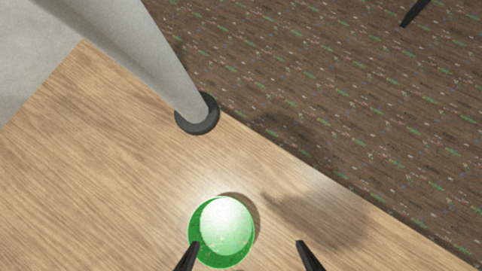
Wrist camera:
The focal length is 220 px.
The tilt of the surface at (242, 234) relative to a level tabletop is 0°.
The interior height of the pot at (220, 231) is 5.2 centimeters.
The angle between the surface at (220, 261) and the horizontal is 86°.
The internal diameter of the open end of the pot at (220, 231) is 10.3 centimeters.
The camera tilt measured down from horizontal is 76°.
